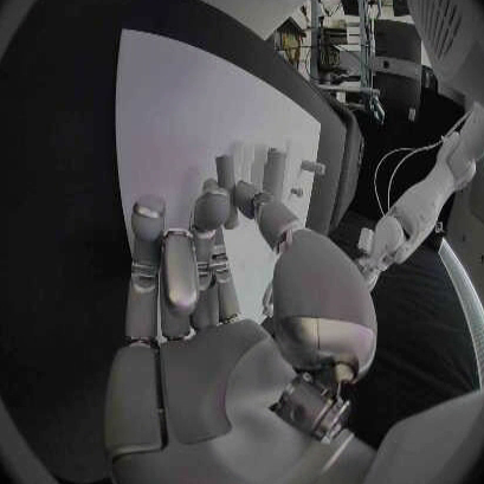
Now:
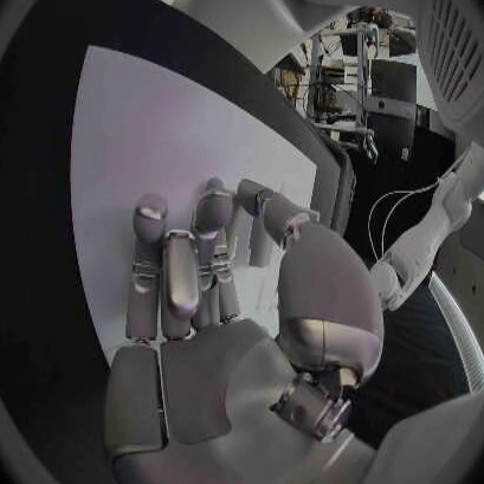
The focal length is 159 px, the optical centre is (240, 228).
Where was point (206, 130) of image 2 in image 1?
[222, 97]
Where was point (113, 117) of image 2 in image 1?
[145, 91]
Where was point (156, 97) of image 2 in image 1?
[180, 72]
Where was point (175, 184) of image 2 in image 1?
[200, 142]
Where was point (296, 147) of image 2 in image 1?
[300, 107]
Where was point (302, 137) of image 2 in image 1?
[306, 98]
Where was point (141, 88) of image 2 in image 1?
[166, 65]
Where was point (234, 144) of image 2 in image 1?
[246, 107]
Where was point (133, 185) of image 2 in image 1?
[166, 145]
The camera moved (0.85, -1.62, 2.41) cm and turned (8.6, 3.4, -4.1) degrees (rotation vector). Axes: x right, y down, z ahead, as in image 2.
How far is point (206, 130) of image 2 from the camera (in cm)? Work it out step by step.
In image 1: (222, 97)
Lens distortion: too large to triangulate
Estimated depth ≈ 11.7 cm
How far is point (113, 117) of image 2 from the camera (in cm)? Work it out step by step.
In image 1: (145, 91)
Lens distortion: too large to triangulate
Estimated depth ≈ 6.7 cm
